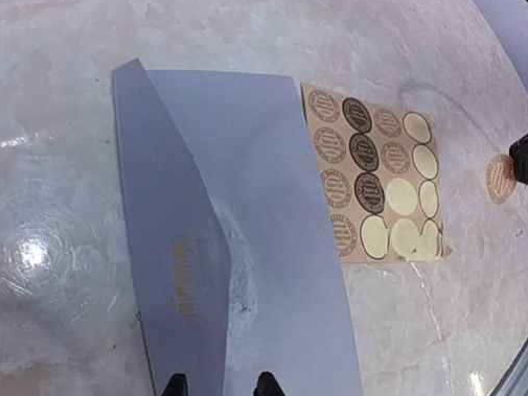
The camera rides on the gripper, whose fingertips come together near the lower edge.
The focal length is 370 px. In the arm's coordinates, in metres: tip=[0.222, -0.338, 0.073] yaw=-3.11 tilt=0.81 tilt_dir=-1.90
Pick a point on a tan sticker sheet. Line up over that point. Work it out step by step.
Tan sticker sheet: at (375, 150)
Where the gripper would land: (170, 360)
Gap right in the image ~ 0.138 m
Gap up in the image ~ 0.121 m
Image right, in the arm's axes = (cos(yaw), sin(yaw)) = (cos(-3.11), sin(-3.11)) = (-1.000, -0.032)
Image up, in the arm's axes = (-sin(yaw), cos(yaw)) = (0.032, -1.000)
Move = gap right * image right + gap up * image up = 0.138 * (-1.000, -0.032) + 0.121 * (0.032, -1.000) = (-0.134, -0.125) m
New position = tip + move = (0.222, -0.338) + (-0.134, -0.125) = (0.088, -0.463) m
Length of the move = sqrt((-0.134)**2 + (-0.125)**2) = 0.183 m
Already lined up (within 0.02 m)? 0.183 >= 0.02, so no
